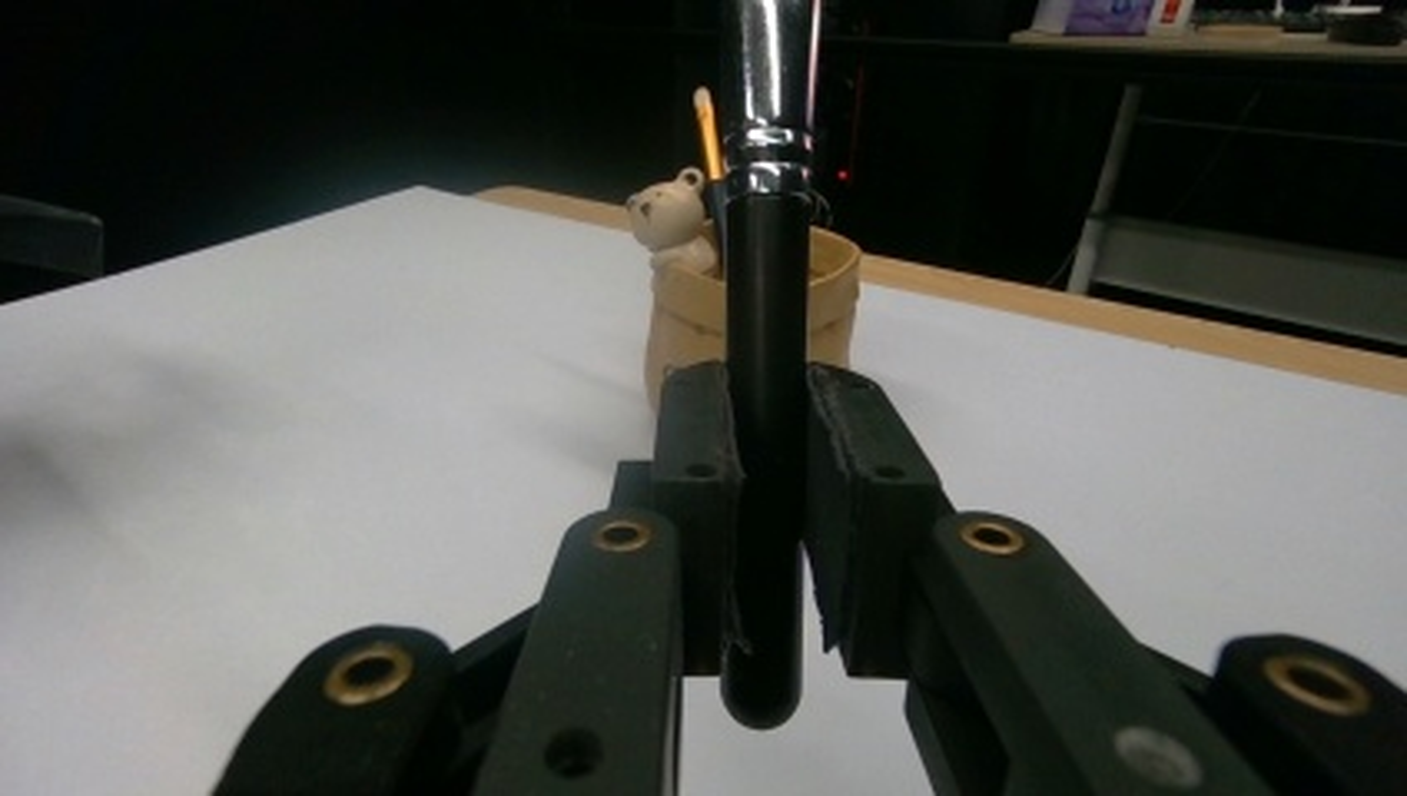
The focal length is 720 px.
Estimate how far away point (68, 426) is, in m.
0.33
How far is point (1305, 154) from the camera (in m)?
1.27
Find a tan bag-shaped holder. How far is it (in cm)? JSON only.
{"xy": [685, 320], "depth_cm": 26.2}
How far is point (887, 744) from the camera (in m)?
0.18
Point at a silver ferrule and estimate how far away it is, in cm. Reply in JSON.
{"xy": [778, 91], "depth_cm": 8.6}
